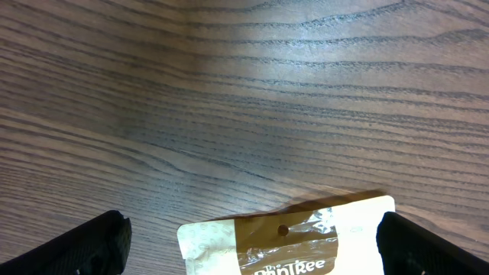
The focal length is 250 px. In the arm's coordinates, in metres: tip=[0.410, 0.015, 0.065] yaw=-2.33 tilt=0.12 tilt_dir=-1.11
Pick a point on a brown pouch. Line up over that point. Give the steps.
Brown pouch: pixel (318, 241)
Going straight down, the gripper lands at: (239, 153)
Offset right in the picture ≈ 0.055 m
Offset up in the picture ≈ -0.061 m
Picture right, in the arm's axes = (cos(yaw), sin(yaw)) = (cos(-2.33), sin(-2.33)) = (-0.688, -0.725)
Picture up, in the arm's axes = (-sin(yaw), cos(yaw)) = (0.725, -0.688)
Move = offset right · picture right + offset up · picture up = 0.055 · (-0.688, -0.725) + (-0.061) · (0.725, -0.688) = (-0.082, 0.002) m
New position = tip + move = (0.410, 0.015) + (-0.082, 0.002) = (0.328, 0.017) m
Length of the move = √((-0.082)² + 0.002²) = 0.082 m
Lined up to begin with (within 0.02 m)? 0.082 ≥ 0.02, so no
